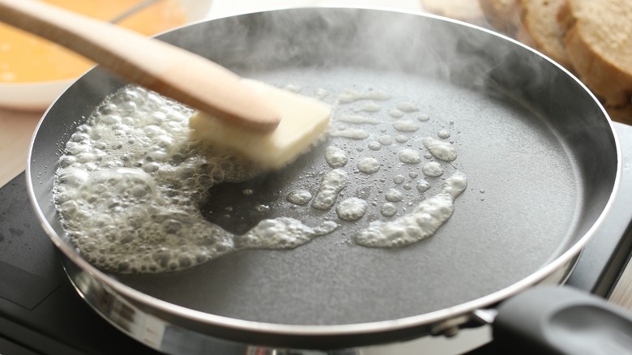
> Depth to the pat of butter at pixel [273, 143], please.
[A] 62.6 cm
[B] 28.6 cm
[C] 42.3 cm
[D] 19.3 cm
C
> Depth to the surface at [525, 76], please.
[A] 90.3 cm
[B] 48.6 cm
B
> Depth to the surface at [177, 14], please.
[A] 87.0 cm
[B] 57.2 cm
B
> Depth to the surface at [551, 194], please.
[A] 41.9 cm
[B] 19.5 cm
A
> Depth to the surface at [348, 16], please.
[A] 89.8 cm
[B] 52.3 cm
B
